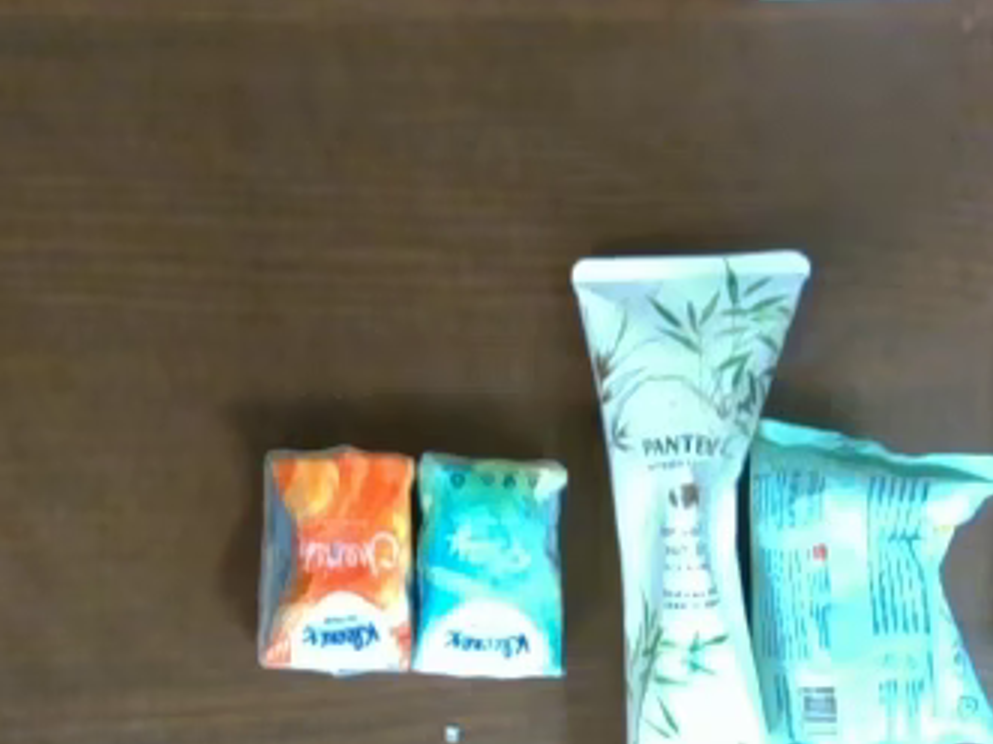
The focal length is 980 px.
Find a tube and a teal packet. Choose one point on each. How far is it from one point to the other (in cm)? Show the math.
Tube: at (685, 313), depth ≈ 32.2 cm
Teal packet: at (490, 499), depth ≈ 32.5 cm
Gap across the image ≈ 8.9 cm
Depth gap = 32.5 - 32.2 = 0.3 cm
Straight-line distance = sqrt(gap across the image^2 + depth gap^2) = sqrt(8.9^2 + 0.3^2) = 8.9 cm
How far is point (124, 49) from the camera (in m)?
0.346
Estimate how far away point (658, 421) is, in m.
0.315
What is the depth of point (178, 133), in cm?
34.8
